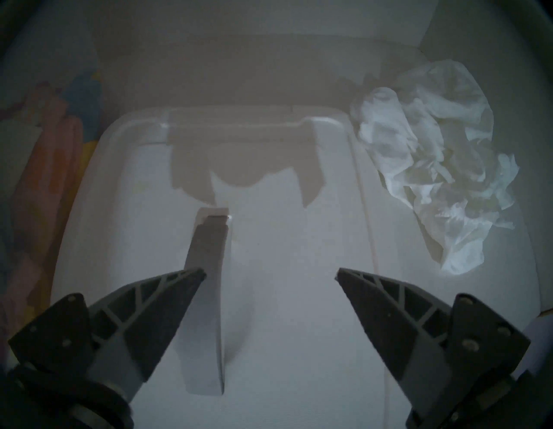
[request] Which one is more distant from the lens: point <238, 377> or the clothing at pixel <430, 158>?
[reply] The clothing at pixel <430, 158> is farther.
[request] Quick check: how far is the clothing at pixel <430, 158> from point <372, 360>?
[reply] About 7.5 inches.
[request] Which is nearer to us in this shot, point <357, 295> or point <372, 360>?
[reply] That would be point <357, 295>.
